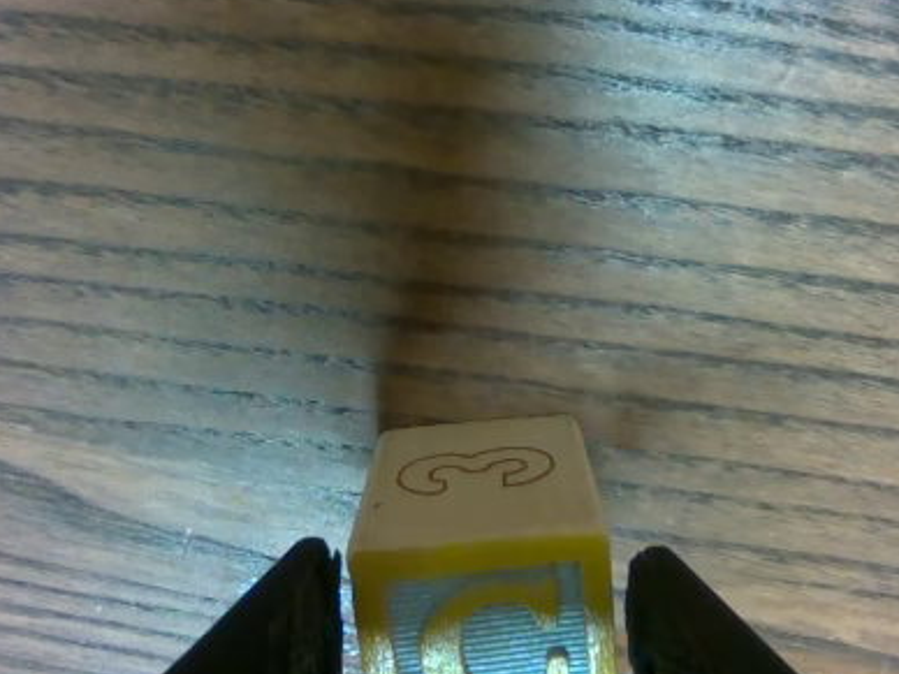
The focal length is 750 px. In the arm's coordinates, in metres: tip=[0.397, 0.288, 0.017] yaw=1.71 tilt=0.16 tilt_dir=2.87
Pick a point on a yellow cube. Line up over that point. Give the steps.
Yellow cube: at (480, 561)
Spot straight below the gripper: (501, 583)
Offset right in the picture ~ -0.004 m
Offset up in the picture ~ 0.010 m
Picture right, in the arm's axes = (cos(yaw), sin(yaw)) = (cos(1.71), sin(1.71)) = (-0.139, 0.990)
Picture up, in the arm's axes = (-sin(yaw), cos(yaw)) = (-0.990, -0.139)
Move = offset right * picture right + offset up * picture up = -0.004 * (-0.139, 0.990) + 0.010 * (-0.990, -0.139) = (-0.009, -0.005) m
Target = tip + move = (0.397, 0.288) + (-0.009, -0.005) = (0.388, 0.283) m
Length of the move = sqrt((-0.009)**2 + (-0.005)**2) = 0.010 m
Lined up before the move (within 0.02 m)? 0.010 < 0.02, so yes
